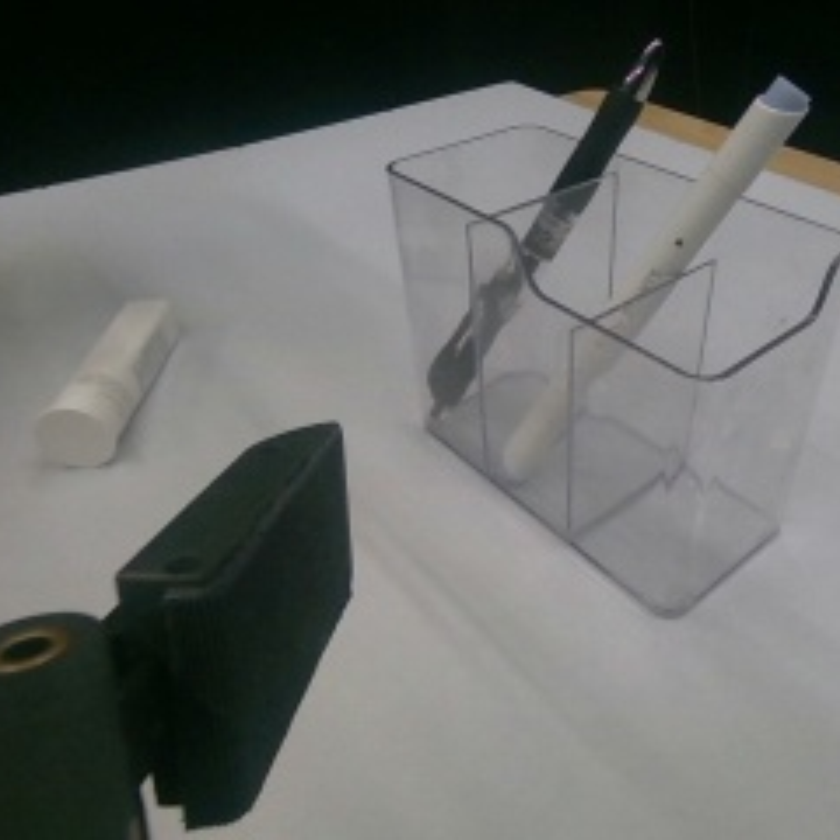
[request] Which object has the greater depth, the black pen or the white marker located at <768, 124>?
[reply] black pen
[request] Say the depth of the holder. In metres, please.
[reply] 0.194
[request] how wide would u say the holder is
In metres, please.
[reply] 0.129
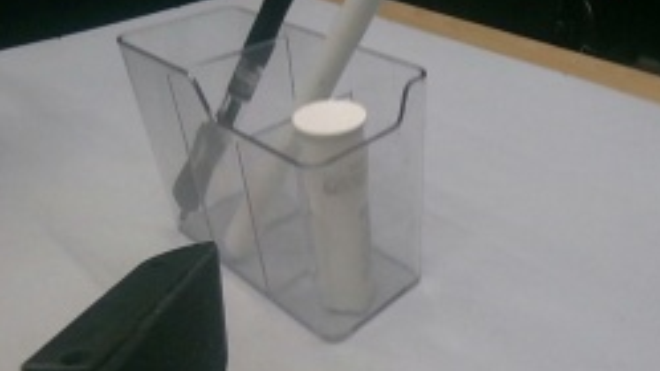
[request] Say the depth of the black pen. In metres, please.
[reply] 0.230
